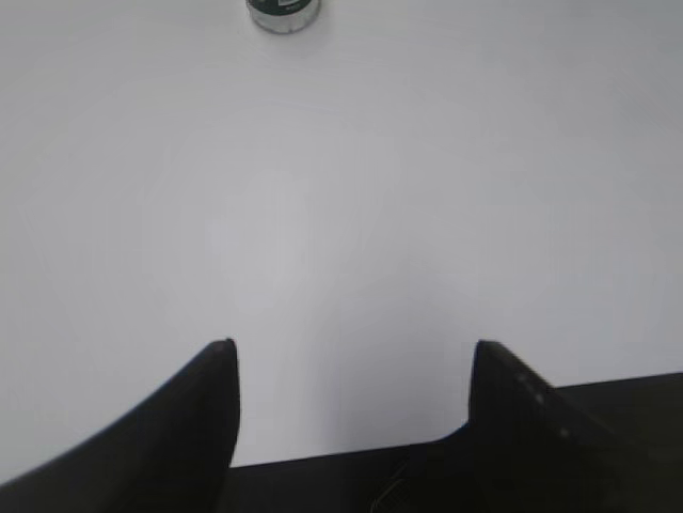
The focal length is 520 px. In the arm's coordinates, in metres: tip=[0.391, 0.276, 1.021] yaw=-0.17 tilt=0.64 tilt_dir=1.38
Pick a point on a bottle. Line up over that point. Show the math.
Bottle: at (281, 16)
Going straight down, the gripper lands at: (340, 380)
Gap right in the picture ~ -0.048 m
Gap up in the picture ~ 0.272 m
Picture right, in the arm's axes = (cos(yaw), sin(yaw)) = (cos(-0.17), sin(-0.17)) = (0.986, -0.169)
Picture up, in the arm's axes = (-sin(yaw), cos(yaw)) = (0.169, 0.986)
Move = gap right * picture right + gap up * picture up = -0.048 * (0.986, -0.169) + 0.272 * (0.169, 0.986) = (-0.001, 0.276) m
New position = tip + move = (0.391, 0.276) + (-0.001, 0.276) = (0.390, 0.552) m
Length of the move = sqrt((-0.001)**2 + 0.276**2) = 0.276 m
Lined up before moving (within 0.02 m)? 0.276 >= 0.02, so no
